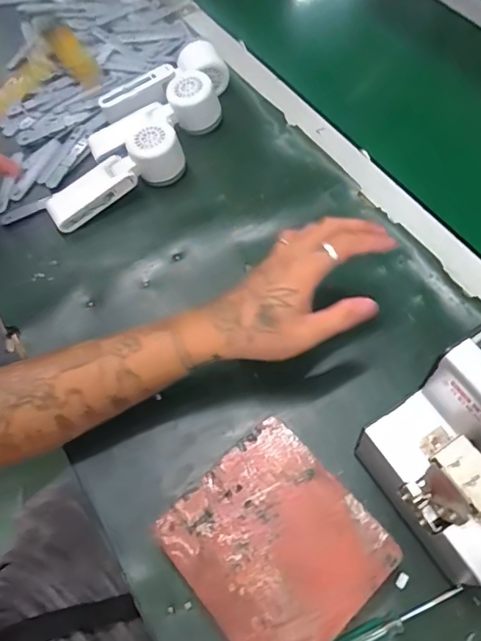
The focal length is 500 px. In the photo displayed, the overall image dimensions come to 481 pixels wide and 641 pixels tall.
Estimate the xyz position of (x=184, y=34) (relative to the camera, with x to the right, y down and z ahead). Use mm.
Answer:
(-80, -416, 719)

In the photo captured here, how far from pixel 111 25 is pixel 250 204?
0.364 metres

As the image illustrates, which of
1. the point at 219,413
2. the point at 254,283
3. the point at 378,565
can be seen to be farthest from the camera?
the point at 219,413

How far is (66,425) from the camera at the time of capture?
0.417 metres

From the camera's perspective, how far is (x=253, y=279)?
1.372 feet

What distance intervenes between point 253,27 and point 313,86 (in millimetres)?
350

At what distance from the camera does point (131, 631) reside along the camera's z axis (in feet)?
1.805

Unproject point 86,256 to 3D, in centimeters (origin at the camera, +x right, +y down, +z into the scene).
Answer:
(-17.1, -7.2, 57.1)

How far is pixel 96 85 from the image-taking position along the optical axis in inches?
26.64

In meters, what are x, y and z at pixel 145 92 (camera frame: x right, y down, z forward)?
(-0.115, -0.280, 0.614)

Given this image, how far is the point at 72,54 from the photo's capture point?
0.455 m

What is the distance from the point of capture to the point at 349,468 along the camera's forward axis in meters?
0.436

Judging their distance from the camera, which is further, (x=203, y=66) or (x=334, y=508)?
(x=203, y=66)

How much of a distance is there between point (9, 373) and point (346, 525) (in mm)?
290

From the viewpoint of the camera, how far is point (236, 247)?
0.549 m

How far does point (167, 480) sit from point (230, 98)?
18.88 inches

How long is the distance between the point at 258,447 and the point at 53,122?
0.508m

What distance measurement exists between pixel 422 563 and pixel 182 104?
53.5 cm

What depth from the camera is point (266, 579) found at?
36.5 cm

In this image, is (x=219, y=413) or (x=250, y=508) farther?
(x=219, y=413)

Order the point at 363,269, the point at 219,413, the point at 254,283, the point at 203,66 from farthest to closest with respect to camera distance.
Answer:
1. the point at 203,66
2. the point at 363,269
3. the point at 219,413
4. the point at 254,283

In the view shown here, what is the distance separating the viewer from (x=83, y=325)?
54.1cm

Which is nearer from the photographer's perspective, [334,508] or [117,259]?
[334,508]
